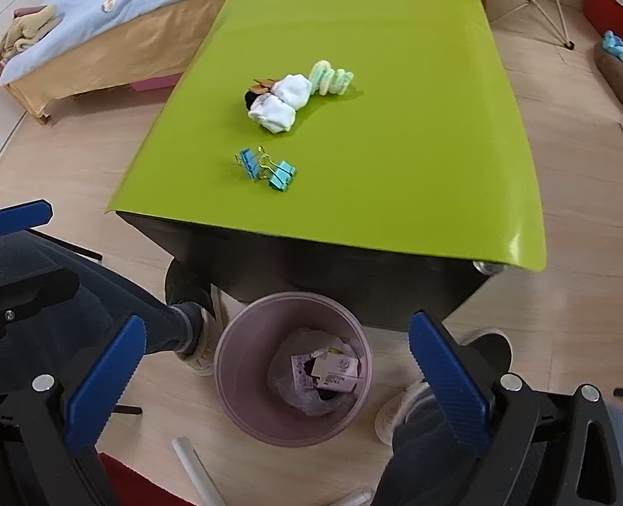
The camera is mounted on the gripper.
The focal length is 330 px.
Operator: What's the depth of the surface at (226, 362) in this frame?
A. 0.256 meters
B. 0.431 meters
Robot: B
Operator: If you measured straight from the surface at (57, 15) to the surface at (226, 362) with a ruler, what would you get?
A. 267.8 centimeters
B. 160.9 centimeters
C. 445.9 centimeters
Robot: B
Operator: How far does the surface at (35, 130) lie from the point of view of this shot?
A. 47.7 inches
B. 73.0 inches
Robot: A
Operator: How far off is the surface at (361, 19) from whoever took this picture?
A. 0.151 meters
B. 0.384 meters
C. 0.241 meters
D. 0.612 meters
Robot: B
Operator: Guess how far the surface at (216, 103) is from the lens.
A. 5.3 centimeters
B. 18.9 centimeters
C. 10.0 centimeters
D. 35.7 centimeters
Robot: D
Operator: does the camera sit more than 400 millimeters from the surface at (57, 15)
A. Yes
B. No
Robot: A
